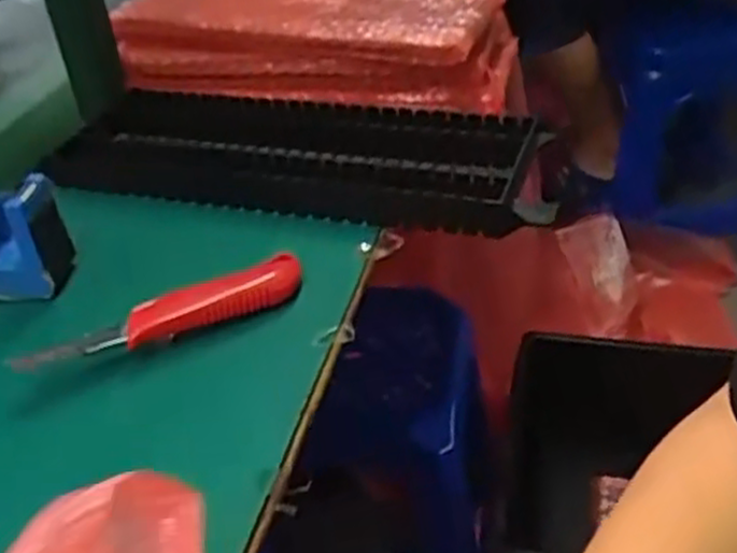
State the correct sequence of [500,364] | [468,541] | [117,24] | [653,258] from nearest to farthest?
[117,24], [468,541], [500,364], [653,258]

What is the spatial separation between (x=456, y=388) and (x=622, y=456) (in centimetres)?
43.3

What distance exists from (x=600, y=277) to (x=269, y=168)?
1.077 metres

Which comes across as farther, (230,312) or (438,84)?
(438,84)

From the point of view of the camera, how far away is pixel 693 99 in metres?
1.590

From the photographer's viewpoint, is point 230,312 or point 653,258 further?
point 653,258

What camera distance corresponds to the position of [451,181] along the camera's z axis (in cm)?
61.7

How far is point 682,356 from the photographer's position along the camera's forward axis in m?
1.277

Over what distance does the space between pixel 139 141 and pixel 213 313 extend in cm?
25.9

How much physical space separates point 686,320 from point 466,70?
1032 mm

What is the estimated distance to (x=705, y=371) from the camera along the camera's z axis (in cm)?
128.7

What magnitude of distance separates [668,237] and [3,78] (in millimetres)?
1262

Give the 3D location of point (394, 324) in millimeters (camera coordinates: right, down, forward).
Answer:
(31, 58, 1011)

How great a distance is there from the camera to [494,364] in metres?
1.486

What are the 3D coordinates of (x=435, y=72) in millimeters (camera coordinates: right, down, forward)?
(60, -183, 753)

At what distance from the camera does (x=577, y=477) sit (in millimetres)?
1256

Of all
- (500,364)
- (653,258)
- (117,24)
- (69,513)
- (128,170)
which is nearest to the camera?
(69,513)

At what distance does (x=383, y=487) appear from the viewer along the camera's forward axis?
1.110 meters

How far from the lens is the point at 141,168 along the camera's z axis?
716 millimetres

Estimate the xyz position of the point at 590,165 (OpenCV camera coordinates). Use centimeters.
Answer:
(41.9, -21.1, 159.0)

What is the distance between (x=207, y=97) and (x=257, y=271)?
0.293 metres

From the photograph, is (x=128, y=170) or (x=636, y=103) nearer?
(x=128, y=170)

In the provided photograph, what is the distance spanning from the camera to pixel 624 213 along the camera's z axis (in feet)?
5.509
